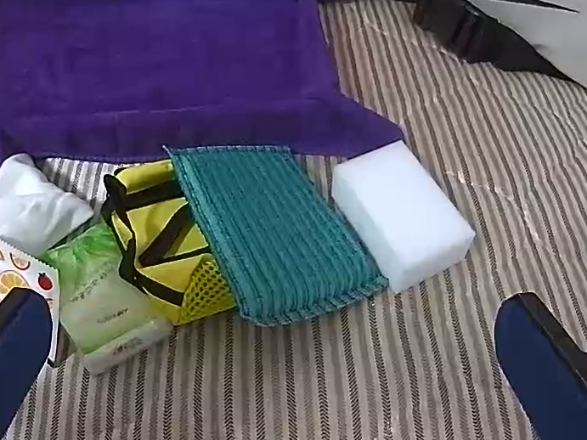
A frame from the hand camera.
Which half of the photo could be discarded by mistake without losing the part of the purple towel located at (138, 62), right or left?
Right.

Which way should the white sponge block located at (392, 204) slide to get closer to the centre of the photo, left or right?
Left.

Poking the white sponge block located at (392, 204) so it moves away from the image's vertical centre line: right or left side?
Left.

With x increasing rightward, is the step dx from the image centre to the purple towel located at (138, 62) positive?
No.

